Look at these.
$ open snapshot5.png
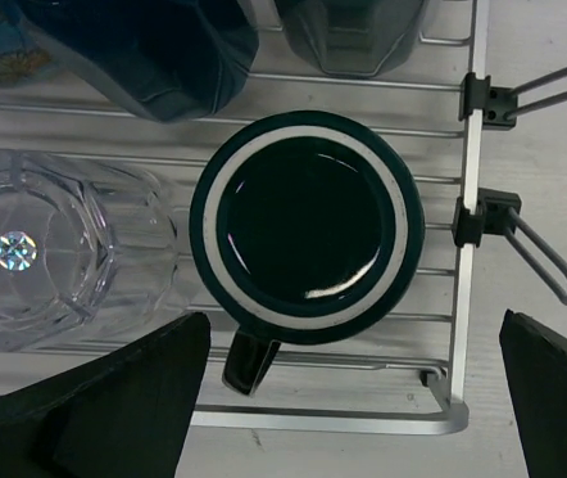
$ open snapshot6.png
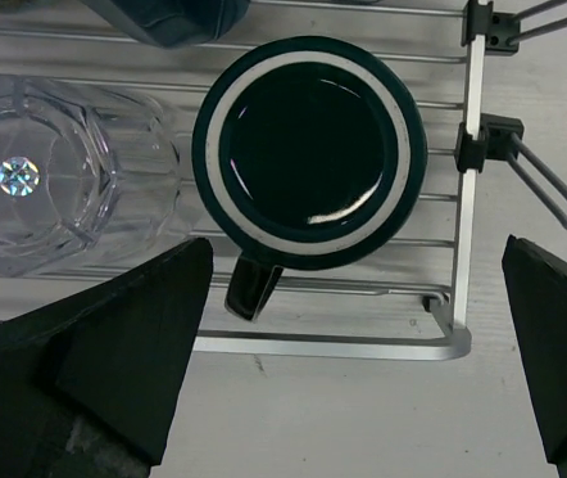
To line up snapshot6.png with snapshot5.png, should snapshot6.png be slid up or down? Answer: down
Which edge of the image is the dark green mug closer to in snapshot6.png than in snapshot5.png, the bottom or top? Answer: top
